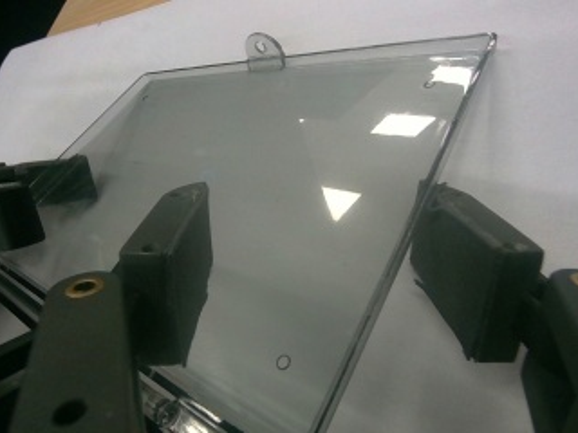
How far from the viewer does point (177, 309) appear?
0.221 feet

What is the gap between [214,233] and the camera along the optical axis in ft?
0.479

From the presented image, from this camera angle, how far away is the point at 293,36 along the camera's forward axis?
0.173m

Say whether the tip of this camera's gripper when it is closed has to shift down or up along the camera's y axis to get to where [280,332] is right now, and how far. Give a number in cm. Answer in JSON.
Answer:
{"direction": "down", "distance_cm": 2.5}

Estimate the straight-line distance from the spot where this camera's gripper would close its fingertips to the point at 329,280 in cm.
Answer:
1.3

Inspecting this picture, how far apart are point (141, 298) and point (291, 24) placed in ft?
0.504

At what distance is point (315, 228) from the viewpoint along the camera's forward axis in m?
0.117

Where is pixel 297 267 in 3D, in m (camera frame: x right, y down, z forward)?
(0.002, 0.015, 0.112)

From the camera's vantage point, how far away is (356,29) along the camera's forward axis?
15.4 cm

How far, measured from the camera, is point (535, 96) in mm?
107

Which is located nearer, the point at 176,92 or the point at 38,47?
the point at 176,92

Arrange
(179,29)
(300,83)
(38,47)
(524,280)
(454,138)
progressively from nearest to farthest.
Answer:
1. (524,280)
2. (454,138)
3. (300,83)
4. (179,29)
5. (38,47)

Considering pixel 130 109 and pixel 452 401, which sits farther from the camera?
pixel 130 109

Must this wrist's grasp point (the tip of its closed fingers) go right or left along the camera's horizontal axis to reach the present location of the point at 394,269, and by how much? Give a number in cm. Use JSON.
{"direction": "right", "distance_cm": 1.8}

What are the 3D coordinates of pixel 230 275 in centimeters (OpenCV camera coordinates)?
(-1.9, 1.9, 12.9)

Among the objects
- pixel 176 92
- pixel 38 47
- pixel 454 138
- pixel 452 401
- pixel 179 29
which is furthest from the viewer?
pixel 38 47

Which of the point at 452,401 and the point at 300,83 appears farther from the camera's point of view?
the point at 300,83

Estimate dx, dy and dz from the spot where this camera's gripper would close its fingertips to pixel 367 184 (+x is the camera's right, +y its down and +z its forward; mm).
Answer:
(17, -16, 11)

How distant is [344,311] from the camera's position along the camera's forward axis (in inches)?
3.94

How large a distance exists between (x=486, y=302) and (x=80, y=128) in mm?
267

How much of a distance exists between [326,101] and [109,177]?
127mm

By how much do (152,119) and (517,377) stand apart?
0.645 ft

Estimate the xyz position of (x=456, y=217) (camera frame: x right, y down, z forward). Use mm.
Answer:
(32, 0, 76)

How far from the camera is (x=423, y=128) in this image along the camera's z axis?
0.399 ft

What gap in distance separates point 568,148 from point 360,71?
7.4cm

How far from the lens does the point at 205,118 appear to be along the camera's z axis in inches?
7.31

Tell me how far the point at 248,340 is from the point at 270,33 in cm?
14.1
